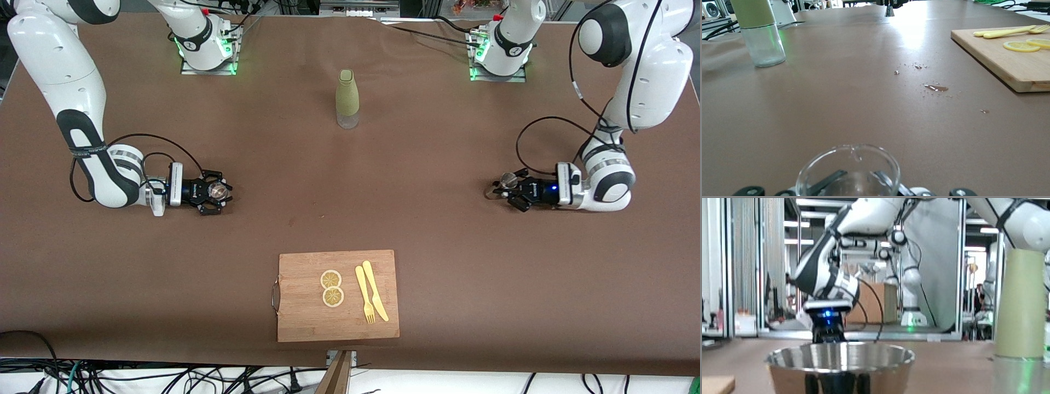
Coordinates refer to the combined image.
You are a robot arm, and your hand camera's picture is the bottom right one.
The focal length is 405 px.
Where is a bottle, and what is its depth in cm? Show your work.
Pixel: (1019, 331)
Opposite edges: (996, 331), (1043, 333)
Span in pixels = √((1043 − 996)² + (333 − 331)²) = 47 px
Actual span ≈ 6.3 cm
Distance from the camera = focal length × actual span ÷ span in pixels = 405 × 6.3 ÷ 47 = 54.3 cm
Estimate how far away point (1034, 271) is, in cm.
55.3
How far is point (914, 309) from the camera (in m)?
3.085
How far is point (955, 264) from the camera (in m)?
2.583
